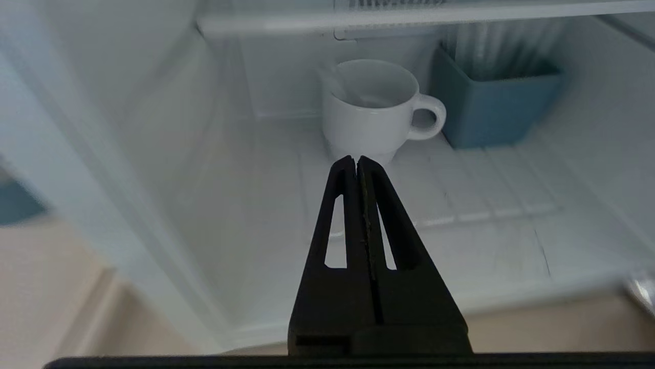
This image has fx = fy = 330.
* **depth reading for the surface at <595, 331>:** 27 cm
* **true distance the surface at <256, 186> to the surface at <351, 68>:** 14 cm
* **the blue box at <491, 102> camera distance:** 28 cm
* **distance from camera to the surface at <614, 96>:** 25 cm
